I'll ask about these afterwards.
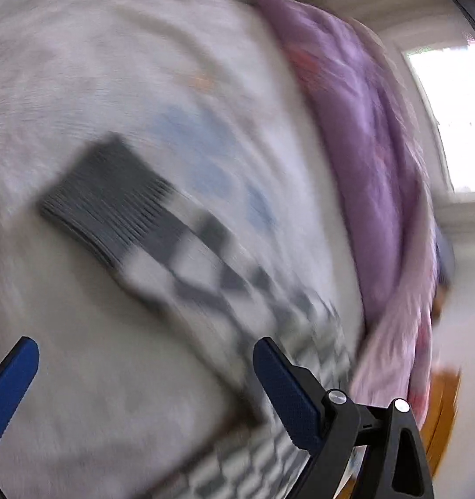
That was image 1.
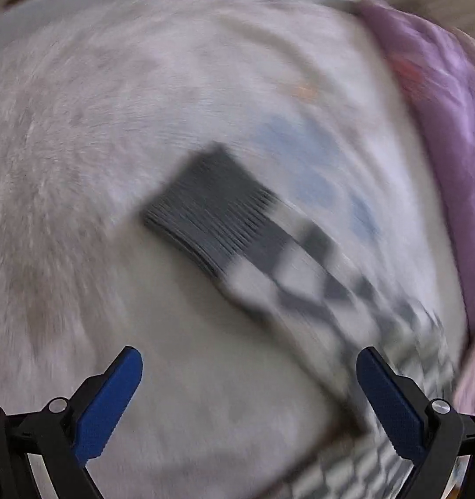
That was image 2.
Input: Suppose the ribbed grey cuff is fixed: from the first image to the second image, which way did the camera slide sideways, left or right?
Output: left
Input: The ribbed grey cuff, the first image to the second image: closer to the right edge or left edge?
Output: right edge
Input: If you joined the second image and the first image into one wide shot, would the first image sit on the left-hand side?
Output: no
